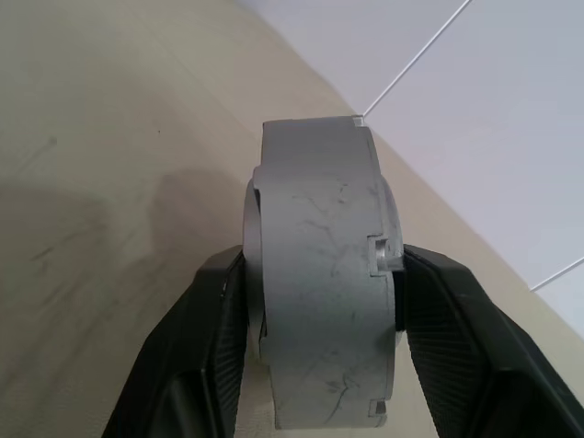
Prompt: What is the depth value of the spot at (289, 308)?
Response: roughly 3.1 inches

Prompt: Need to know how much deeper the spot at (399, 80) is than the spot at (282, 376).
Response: roughly 19.0 inches

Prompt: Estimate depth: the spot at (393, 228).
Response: roughly 3.4 inches

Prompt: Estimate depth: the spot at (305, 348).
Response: roughly 3.2 inches

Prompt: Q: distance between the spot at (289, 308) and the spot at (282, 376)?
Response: roughly 0.7 inches

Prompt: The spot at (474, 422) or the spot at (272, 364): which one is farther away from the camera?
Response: the spot at (272, 364)

